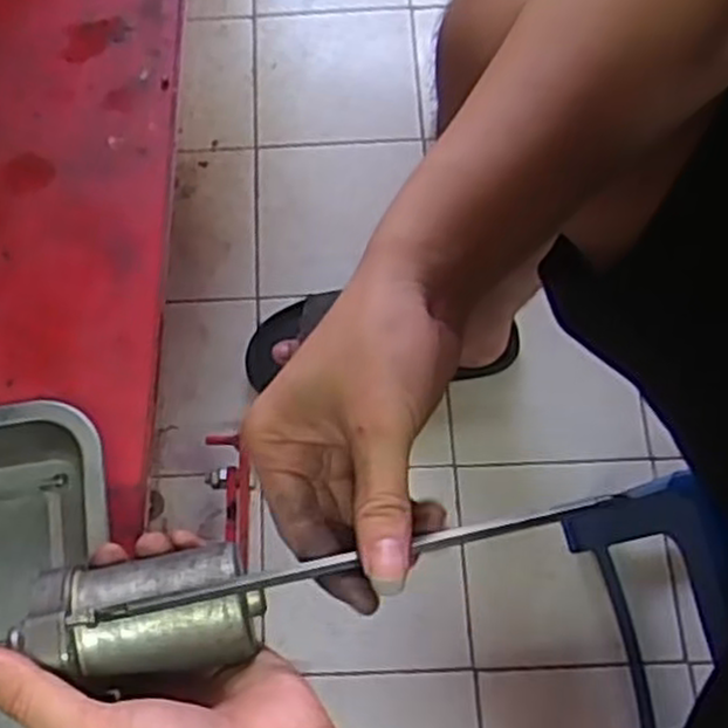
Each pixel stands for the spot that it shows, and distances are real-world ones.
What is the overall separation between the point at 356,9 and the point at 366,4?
1.7cm

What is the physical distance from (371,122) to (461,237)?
0.71 m

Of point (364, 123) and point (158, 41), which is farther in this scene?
point (364, 123)

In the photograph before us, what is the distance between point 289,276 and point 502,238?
0.60 metres

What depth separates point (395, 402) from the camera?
0.34 meters

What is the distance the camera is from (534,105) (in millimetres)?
367

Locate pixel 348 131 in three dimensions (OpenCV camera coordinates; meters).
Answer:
(-0.020, -0.270, 1.030)

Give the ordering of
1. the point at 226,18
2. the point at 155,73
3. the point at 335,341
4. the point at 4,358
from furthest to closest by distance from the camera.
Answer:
1. the point at 226,18
2. the point at 155,73
3. the point at 4,358
4. the point at 335,341

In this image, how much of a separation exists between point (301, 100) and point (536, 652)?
670 mm

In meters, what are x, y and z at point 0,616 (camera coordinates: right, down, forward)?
(-0.225, 0.156, 0.522)

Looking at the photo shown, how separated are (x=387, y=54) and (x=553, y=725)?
30.14 inches

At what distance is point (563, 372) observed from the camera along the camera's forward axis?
3.022 ft

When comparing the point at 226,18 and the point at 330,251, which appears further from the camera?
the point at 226,18

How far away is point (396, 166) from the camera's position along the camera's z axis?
1.02 meters

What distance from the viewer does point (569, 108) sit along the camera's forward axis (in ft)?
1.21

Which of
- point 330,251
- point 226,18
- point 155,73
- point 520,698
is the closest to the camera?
point 155,73

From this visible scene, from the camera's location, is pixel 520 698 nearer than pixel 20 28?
No

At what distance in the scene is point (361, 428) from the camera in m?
0.34

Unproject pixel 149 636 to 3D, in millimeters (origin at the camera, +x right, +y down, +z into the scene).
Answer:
(-85, 108, 337)

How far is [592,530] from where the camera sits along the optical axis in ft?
2.64

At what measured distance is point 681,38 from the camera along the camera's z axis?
0.38 m

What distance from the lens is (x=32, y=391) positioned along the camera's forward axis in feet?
1.87

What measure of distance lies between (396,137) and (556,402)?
0.36 m
